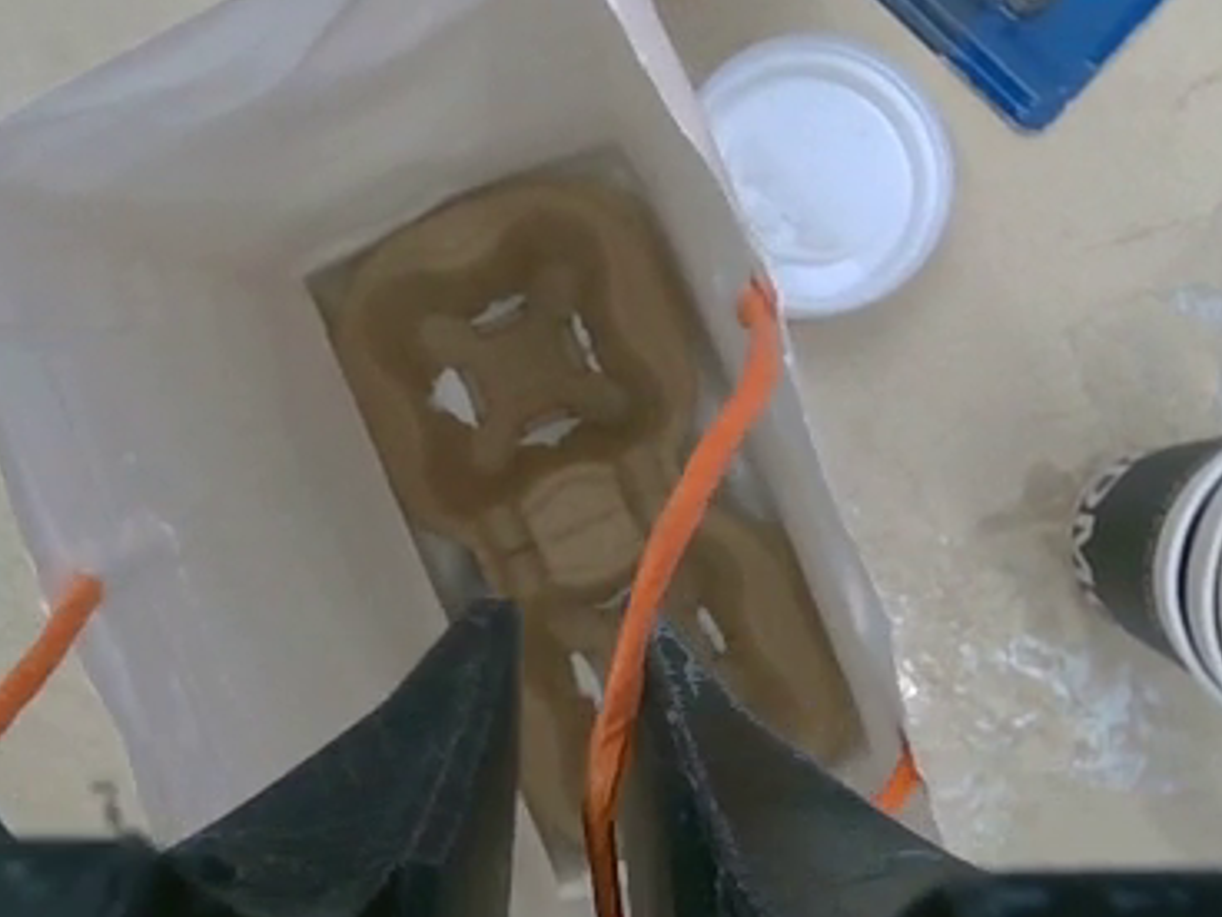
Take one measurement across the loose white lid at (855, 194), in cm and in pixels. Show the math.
Real span: about 9.3 cm
Endpoints: (789, 37), (896, 291)
Span in pixels = sqrt((896 - 789)^2 + (291 - 37)^2) = 276 px
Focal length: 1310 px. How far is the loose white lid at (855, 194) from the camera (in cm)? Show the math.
Depth = focal length * real span / span in pixels = 1310 * 9.3 / 276 = 44.1 cm
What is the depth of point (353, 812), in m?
0.085
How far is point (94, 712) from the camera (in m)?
0.460
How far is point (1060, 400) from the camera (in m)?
0.458
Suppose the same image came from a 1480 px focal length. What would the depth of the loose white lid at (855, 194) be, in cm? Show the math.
Depth = focal length * real span / span in pixels = 1480 * 9.3 / 276 = 49.9 cm
